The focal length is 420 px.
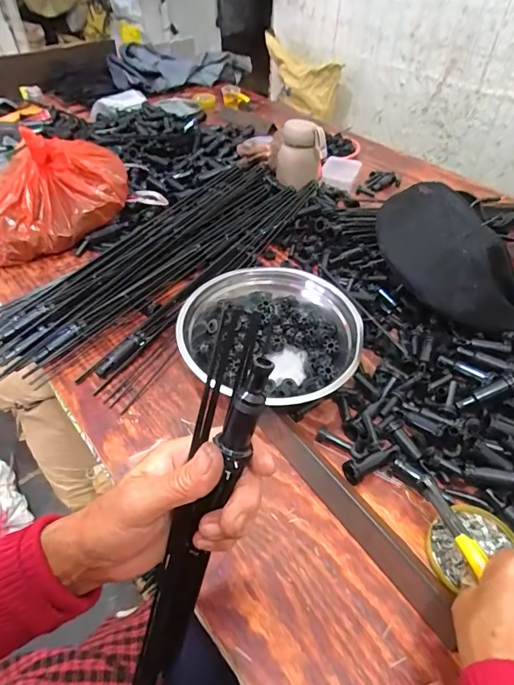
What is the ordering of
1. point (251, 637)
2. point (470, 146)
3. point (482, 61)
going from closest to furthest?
point (251, 637) < point (482, 61) < point (470, 146)

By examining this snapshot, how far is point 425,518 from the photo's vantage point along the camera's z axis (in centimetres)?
41.0

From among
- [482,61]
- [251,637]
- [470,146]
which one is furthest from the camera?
[470,146]

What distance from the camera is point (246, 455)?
0.251 m

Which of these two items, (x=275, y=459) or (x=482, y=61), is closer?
(x=275, y=459)

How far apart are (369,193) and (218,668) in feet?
2.787

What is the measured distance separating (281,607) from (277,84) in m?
2.477

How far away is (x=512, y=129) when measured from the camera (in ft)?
5.092

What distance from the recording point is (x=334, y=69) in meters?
1.869

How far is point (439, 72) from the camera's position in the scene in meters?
1.646

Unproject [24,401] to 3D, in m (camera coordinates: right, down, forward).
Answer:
(-0.552, 0.140, 0.990)

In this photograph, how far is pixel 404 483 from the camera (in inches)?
17.19

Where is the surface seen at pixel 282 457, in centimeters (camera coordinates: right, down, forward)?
(2.8, 12.5, 45.2)

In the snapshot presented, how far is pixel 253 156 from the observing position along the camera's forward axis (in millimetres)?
838

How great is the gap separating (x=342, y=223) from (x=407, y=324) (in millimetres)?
242

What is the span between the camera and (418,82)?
1.757m

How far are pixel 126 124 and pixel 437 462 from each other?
99.7 cm

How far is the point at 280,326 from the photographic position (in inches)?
22.16

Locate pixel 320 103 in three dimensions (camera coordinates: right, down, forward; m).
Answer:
(0.293, -1.098, 1.922)

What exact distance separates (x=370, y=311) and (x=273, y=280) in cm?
14.9

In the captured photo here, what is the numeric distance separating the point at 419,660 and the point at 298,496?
16.0 cm

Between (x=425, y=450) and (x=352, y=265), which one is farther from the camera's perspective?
(x=352, y=265)
